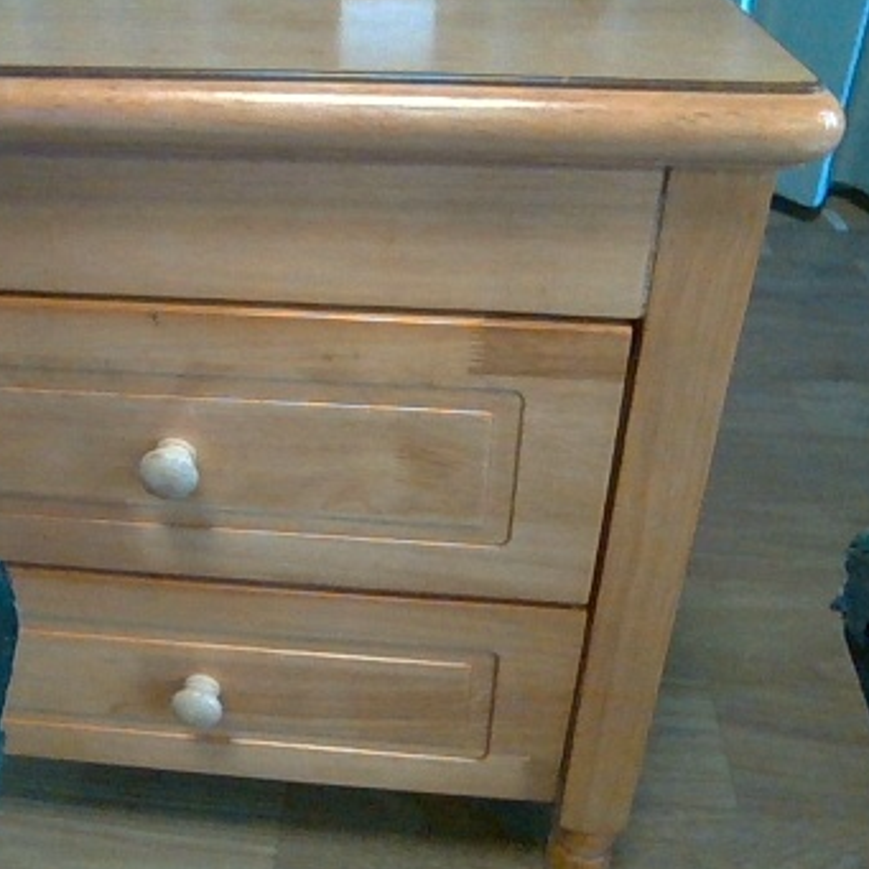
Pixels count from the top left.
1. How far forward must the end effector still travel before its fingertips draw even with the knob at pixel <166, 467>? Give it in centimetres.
27
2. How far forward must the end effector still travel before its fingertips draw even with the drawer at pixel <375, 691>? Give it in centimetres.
28
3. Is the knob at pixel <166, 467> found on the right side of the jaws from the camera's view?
no
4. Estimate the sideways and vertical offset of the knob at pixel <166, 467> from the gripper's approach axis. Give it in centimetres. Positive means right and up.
-8, -18
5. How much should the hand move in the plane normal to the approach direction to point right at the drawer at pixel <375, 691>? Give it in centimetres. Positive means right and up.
1, -33
